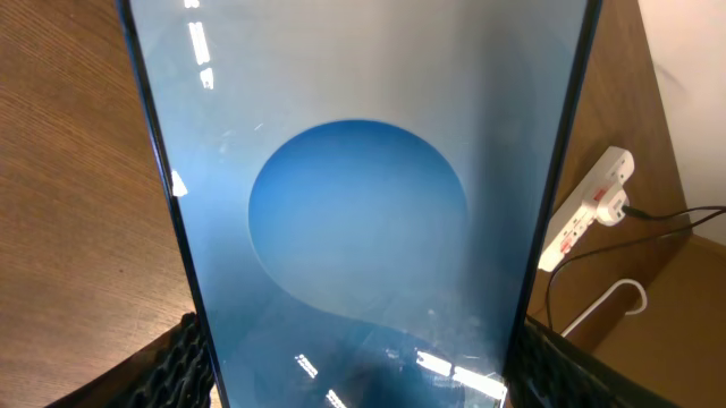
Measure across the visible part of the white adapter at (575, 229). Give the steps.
Real span ≈ 21.1 cm
Opposite edges: (544, 269), (633, 160)
Apparent span = √((633 − 544)² + (269 − 160)²) = 141 px
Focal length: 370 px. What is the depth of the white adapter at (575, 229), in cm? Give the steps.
Depth = focal length × real span / apparent span = 370 × 21.1 / 141 = 55.4 cm
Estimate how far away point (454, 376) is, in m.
0.097
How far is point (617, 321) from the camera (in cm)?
81.9
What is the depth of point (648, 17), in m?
0.464
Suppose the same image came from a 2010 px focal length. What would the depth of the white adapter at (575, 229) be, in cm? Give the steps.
Depth = focal length × real span / apparent span = 2010 × 21.1 / 141 = 300.8 cm
